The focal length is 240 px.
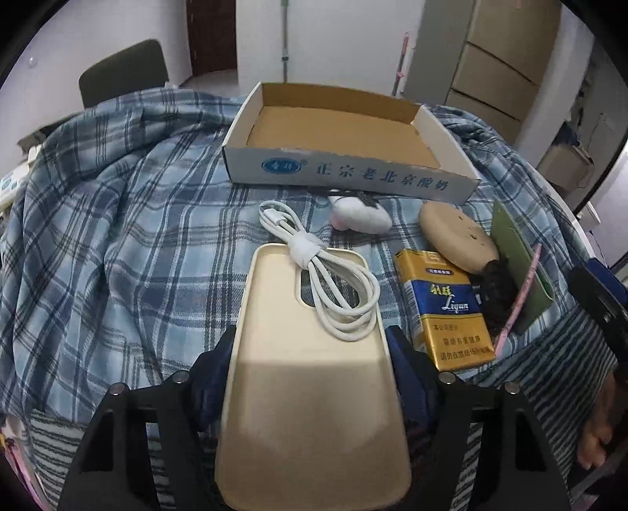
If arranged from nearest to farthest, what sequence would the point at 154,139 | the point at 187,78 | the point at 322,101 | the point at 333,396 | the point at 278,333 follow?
the point at 333,396 < the point at 278,333 < the point at 154,139 < the point at 322,101 < the point at 187,78

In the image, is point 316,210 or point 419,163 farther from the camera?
point 419,163

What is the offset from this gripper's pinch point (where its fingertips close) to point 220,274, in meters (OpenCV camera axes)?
(-0.063, -0.028, 0.025)

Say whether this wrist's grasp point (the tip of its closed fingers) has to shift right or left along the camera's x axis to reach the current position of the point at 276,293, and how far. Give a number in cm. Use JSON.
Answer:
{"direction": "left", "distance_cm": 2.1}

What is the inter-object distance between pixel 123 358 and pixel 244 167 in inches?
6.81

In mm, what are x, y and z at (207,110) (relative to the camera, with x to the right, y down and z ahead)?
(-132, -193, 233)

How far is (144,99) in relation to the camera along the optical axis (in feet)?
0.611

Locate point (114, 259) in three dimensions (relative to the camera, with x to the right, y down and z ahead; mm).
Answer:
(-149, -5, 135)

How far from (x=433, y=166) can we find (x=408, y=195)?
0.087 metres

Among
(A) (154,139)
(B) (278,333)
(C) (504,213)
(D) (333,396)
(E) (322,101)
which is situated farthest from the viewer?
(E) (322,101)

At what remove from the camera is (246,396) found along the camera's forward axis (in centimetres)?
8.6

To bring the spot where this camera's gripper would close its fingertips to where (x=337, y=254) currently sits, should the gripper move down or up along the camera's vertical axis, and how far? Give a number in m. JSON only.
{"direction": "up", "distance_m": 0.042}

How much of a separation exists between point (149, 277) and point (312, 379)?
14.0 cm

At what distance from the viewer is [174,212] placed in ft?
0.592

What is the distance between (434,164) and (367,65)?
1.207 metres

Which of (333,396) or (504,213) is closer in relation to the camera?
(333,396)

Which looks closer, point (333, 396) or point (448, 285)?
point (333, 396)

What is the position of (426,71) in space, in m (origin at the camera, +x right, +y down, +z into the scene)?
(0.567, -0.979, 0.823)

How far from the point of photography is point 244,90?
3.459 ft

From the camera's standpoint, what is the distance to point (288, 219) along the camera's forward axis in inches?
6.50

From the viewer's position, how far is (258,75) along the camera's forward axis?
38.64 inches

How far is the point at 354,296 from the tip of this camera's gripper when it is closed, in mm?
35

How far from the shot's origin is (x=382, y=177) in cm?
19.3

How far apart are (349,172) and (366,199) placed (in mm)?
46

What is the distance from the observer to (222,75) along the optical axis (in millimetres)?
2545

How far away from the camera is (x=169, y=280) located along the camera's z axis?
0.151 m

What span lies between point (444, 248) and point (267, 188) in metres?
0.154
